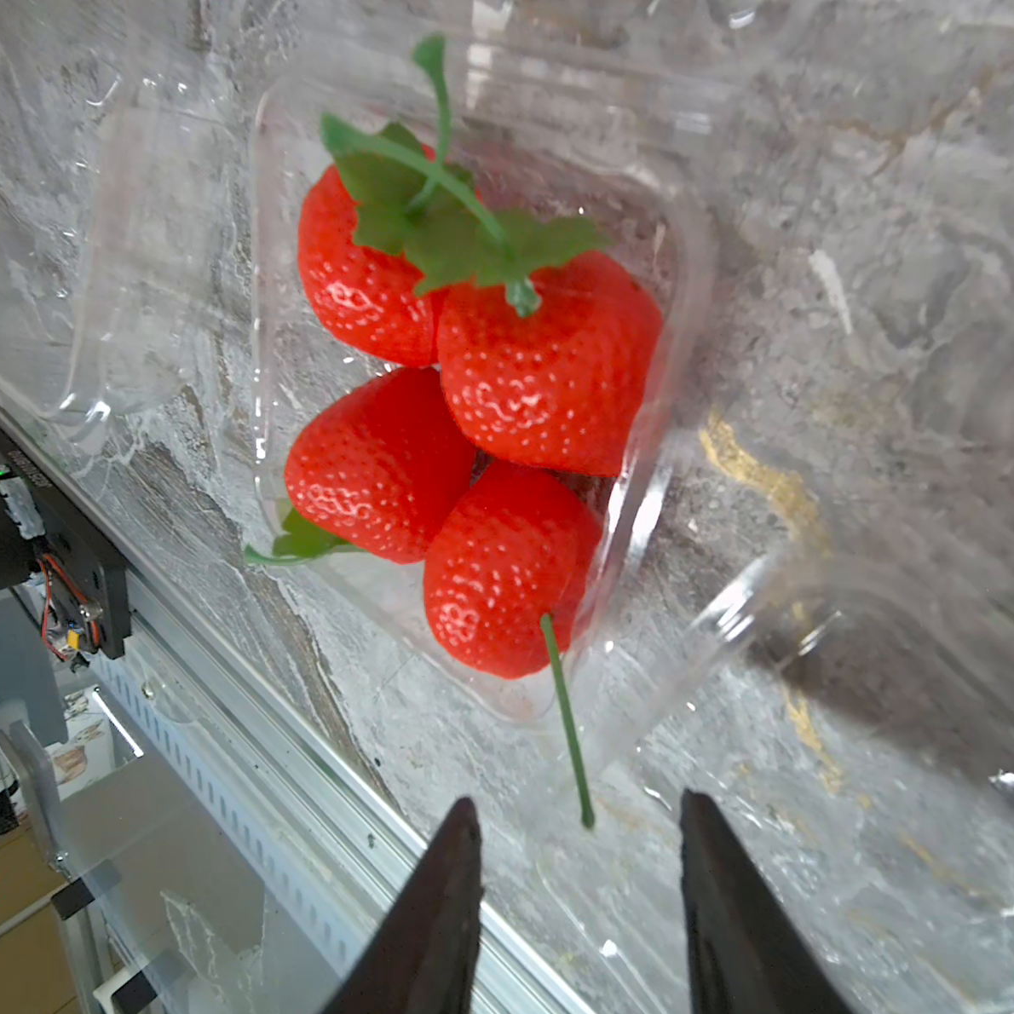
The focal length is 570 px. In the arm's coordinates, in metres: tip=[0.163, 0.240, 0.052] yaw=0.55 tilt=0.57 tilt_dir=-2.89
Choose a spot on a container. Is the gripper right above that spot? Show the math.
Container: at (582, 133)
Where the gripper would land: (691, 690)
Offset right in the image: about -0.028 m
Offset up in the image: about 0.107 m
Image right, in the arm's axes = (cos(yaw), sin(yaw)) = (cos(0.55), sin(0.55)) = (0.853, 0.523)
Image up, in the arm's axes = (-sin(yaw), cos(yaw)) = (-0.523, 0.853)
Move = offset right * image right + offset up * image up = -0.028 * (0.853, 0.523) + 0.107 * (-0.523, 0.853) = (-0.080, 0.077) m
New position = tip + move = (0.163, 0.240) + (-0.080, 0.077) = (0.083, 0.317) m
Length of the move = sqrt((-0.080)^2 + 0.077^2) = 0.111 m
Lined up (within 0.02 m)? 0.111 >= 0.02, so no
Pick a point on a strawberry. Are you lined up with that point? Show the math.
Strawberry: at (377, 470)
Where the gripper would land: (691, 690)
Offset right in the image: about -0.058 m
Offset up in the image: about 0.047 m
Image right, in the arm's axes = (cos(yaw), sin(yaw)) = (cos(0.55), sin(0.55)) = (0.853, 0.523)
Image up, in the arm's axes = (-sin(yaw), cos(yaw)) = (-0.523, 0.853)
Move = offset right * image right + offset up * image up = -0.058 * (0.853, 0.523) + 0.047 * (-0.523, 0.853) = (-0.074, 0.010) m
New position = tip + move = (0.163, 0.240) + (-0.074, 0.010) = (0.089, 0.250) m
Length of the move = sqrt((-0.074)^2 + 0.010^2) = 0.075 m
Lined up (within 0.02 m)? 0.075 >= 0.02, so no
